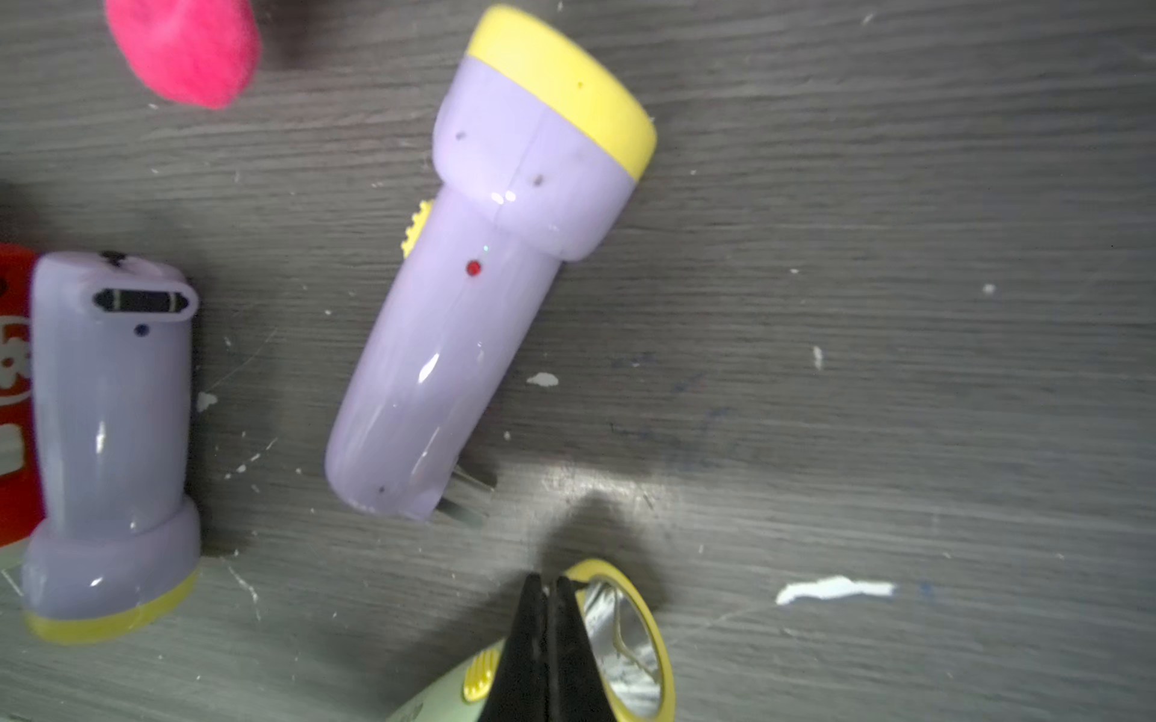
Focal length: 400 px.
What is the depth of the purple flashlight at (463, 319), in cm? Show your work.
True size ≈ 11.6 cm
Opposite edges: (379, 513), (582, 49)
Size in pixels = √((582 − 379)² + (513 − 49)²) = 506 px
Depth = focal length × true size ÷ size in pixels = 400 × 11.6 ÷ 506 = 9.2 cm
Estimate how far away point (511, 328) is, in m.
0.103
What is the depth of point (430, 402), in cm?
10.5
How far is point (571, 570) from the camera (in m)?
0.139
